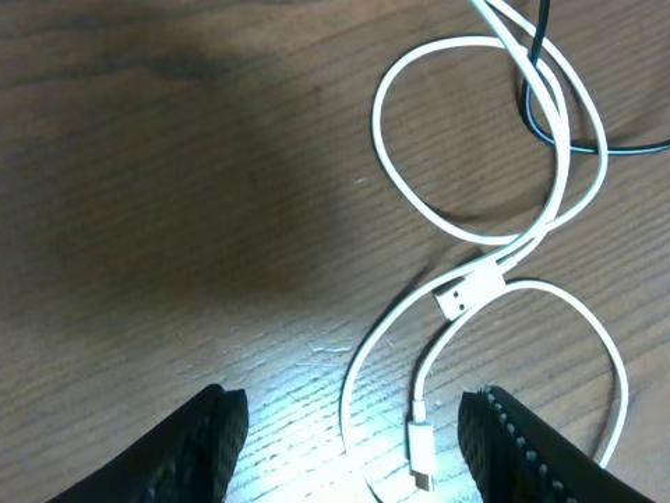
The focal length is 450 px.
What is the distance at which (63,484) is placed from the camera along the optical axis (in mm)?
146

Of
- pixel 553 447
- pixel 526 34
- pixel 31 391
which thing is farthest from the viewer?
pixel 526 34

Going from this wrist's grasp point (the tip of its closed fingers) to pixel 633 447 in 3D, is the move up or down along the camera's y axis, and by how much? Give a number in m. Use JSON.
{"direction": "down", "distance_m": 0.049}

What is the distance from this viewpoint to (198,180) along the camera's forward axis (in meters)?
0.15

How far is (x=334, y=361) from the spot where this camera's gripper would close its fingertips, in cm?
6.7

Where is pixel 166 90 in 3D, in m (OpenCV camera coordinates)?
(-0.056, -0.054, 0.153)

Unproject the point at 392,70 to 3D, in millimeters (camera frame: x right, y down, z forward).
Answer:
(21, -67, 166)

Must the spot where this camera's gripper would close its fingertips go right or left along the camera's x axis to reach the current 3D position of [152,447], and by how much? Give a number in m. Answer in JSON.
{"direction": "left", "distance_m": 0.031}

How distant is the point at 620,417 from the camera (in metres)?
0.18

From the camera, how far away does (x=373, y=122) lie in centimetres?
16.4

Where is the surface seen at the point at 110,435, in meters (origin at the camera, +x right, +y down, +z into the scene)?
(-0.072, 0.059, 0.149)

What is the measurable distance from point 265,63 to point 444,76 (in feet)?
0.22

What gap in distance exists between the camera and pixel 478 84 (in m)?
0.17

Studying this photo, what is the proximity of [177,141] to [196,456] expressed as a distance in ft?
0.35

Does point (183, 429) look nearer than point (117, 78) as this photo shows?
Yes

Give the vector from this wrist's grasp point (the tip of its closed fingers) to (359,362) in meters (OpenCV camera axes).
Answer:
(0.006, 0.006, 0.068)

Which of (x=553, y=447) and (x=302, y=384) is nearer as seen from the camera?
(x=553, y=447)

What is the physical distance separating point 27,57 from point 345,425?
15.9cm

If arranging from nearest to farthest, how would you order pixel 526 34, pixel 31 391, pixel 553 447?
pixel 553 447 < pixel 31 391 < pixel 526 34

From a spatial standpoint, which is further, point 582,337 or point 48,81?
point 582,337

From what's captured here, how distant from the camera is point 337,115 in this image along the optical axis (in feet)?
0.54

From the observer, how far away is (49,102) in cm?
14.7

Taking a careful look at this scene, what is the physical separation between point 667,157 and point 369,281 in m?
0.14

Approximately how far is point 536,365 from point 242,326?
0.12 m

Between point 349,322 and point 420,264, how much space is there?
3.4 cm

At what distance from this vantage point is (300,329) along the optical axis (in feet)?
0.53

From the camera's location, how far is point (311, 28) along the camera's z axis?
0.531 ft
